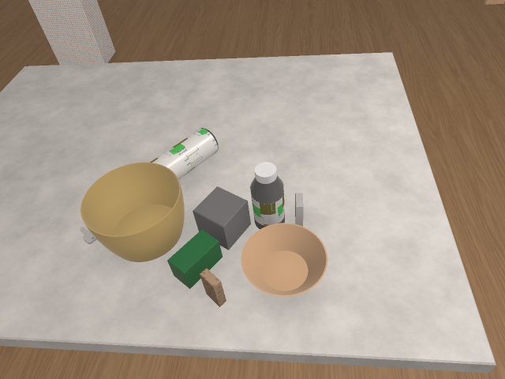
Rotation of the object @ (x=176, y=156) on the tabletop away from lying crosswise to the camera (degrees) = 47
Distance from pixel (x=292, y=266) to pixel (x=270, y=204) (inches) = 4
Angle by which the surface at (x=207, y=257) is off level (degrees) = 89
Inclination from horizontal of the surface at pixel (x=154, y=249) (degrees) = 77
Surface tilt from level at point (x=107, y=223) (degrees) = 74
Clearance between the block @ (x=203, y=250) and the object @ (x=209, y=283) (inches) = 1
